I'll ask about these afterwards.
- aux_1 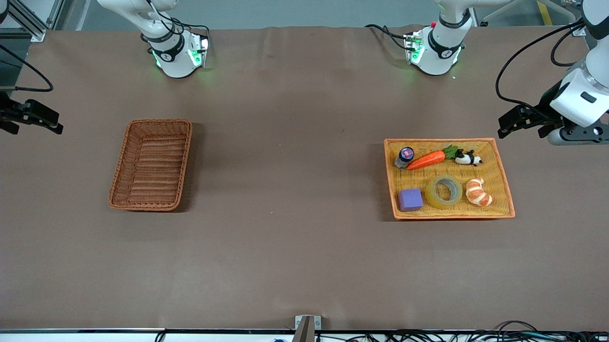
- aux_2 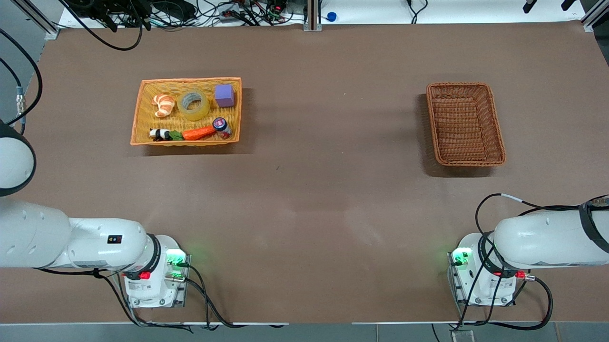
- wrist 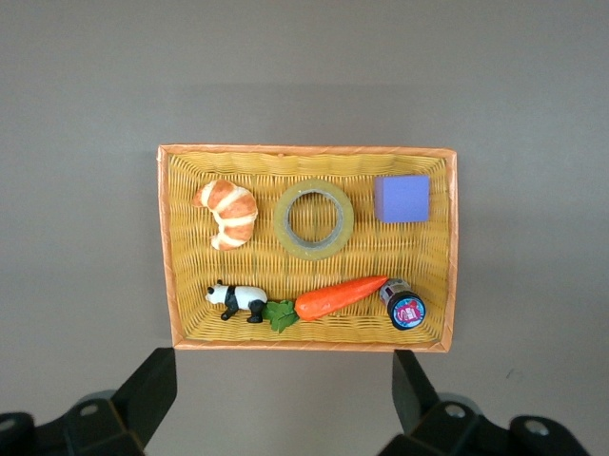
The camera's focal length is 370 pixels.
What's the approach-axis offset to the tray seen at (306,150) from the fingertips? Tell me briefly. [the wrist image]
The gripper's remaining advance to be level with the tray seen at (306,150) is 0.332m.

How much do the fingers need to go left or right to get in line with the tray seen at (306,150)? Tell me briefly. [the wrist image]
The left/right gap between the gripper fingers and the tray seen at (306,150) measures 0.008m right.

